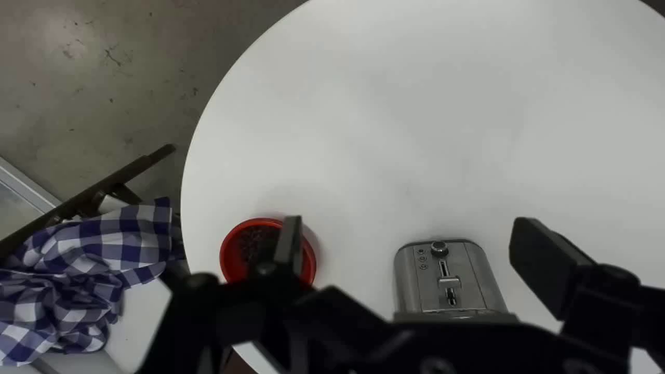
<question>how far away is pixel (288, 64) from the groove near (450, 296)
In mm, please.</question>
<answer>415 mm</answer>
<question>Compared with pixel (384, 231), is the groove near (450, 296) farther from the camera? Yes or no?</question>
<answer>No</answer>
<question>If you measured straight from pixel (598, 270) to pixel (58, 43) with a ruler, what would you get (mm)?</question>
<answer>1908 mm</answer>
<question>From where this photo was taken, how far away is pixel (617, 151) (mm)?</question>
<answer>563 mm</answer>
<question>How far away does pixel (598, 270) sit from the point where this was shot (mm)?</question>
<answer>117 mm</answer>
<question>Camera distance of pixel (58, 43) (mm)?</question>
<answer>1508 mm</answer>
<question>How far does pixel (288, 64) lie from the point of view of this shot (mm)?</question>
<answer>587 mm</answer>
